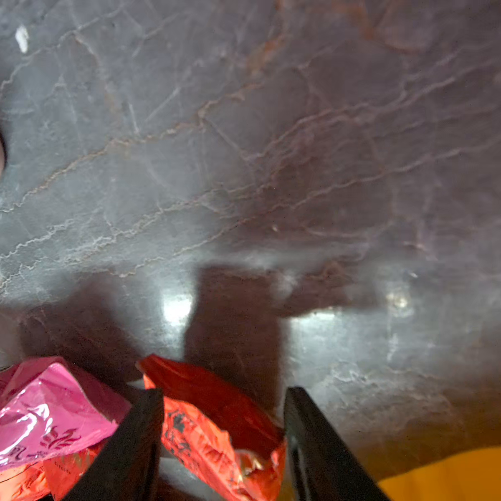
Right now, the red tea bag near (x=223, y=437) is 0.012 meters from the gripper tips.
